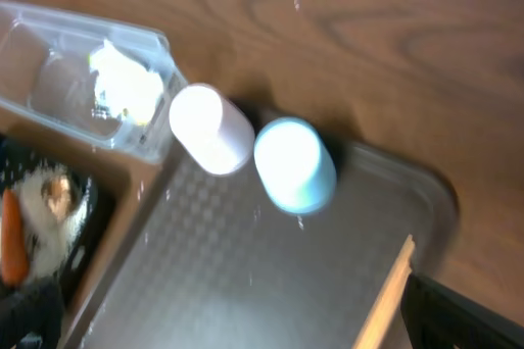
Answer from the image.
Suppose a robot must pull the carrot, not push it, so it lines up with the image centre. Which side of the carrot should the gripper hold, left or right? right
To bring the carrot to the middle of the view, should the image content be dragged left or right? right
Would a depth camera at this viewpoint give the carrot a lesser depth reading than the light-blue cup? no
